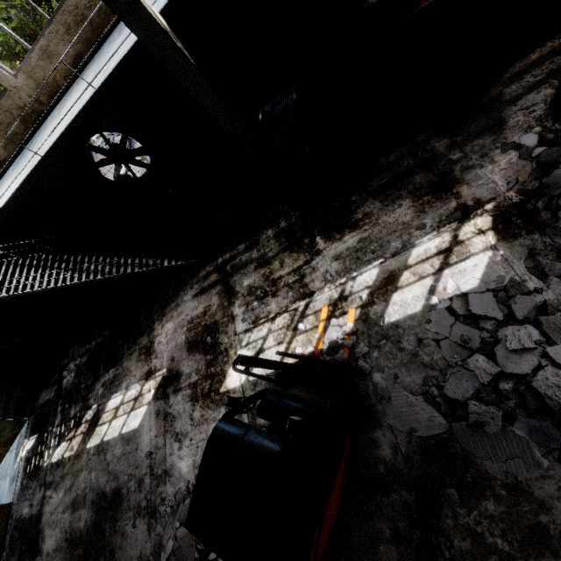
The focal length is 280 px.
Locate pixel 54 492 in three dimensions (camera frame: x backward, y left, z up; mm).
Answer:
(-8953, 7204, -6757)

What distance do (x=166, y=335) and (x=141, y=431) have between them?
2639mm

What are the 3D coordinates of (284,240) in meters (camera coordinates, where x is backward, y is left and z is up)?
(-7.15, -0.10, 1.02)

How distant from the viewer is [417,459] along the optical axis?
4262 millimetres

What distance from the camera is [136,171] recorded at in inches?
426

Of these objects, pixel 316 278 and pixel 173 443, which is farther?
pixel 173 443

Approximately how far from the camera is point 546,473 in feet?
11.6

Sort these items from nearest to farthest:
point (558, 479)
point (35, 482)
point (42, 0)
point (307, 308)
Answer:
point (558, 479) < point (307, 308) < point (35, 482) < point (42, 0)

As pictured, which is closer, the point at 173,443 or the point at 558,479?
the point at 558,479

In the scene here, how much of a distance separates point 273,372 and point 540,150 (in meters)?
6.28

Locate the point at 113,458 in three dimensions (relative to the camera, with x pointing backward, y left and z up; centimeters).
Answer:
(-796, 474, -507)

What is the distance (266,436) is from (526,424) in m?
3.47

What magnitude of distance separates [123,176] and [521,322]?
12348mm

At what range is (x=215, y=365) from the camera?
7.04 metres

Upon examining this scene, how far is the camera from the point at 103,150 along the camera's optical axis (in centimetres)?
932

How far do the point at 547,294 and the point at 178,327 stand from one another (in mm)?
8171

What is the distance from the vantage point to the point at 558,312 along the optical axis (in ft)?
12.9

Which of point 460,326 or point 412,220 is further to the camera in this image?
point 412,220

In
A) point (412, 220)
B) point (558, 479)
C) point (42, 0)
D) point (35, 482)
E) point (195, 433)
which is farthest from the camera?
point (42, 0)

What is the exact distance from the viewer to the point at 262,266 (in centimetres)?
727

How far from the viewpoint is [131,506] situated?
704cm

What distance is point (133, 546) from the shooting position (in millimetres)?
6598

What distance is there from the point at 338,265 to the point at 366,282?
761 millimetres
